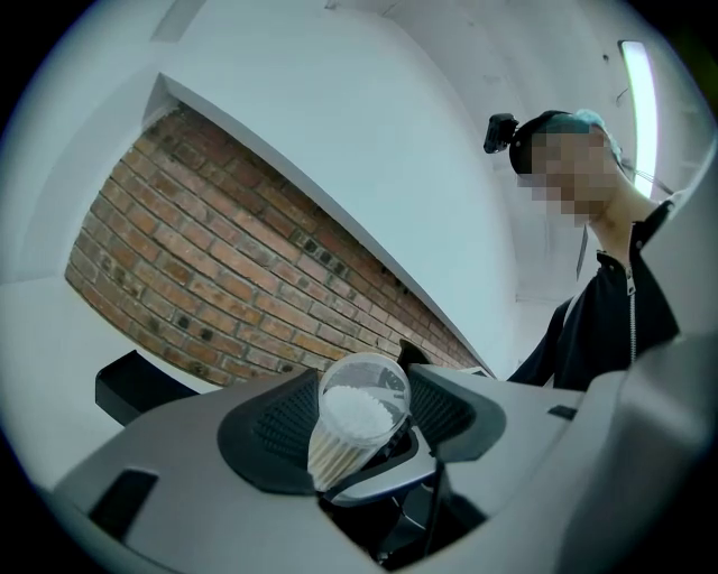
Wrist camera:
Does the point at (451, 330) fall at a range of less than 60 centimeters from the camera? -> No
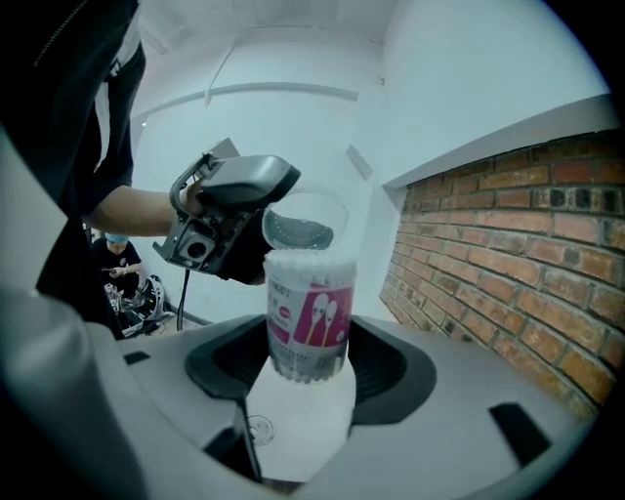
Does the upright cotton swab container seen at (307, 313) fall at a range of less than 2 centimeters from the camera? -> No
